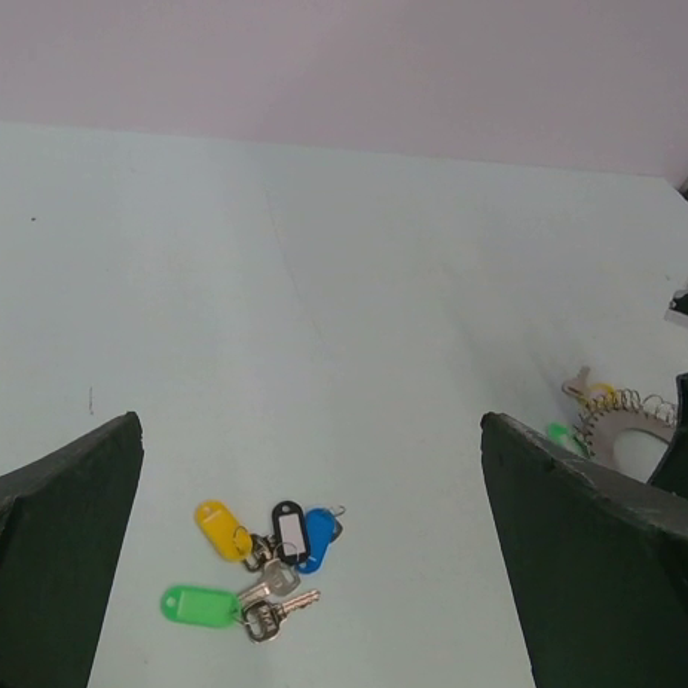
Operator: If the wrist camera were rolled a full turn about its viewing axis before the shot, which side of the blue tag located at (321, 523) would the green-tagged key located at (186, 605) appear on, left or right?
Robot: left
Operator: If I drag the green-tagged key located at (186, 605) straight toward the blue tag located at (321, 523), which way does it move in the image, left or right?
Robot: right
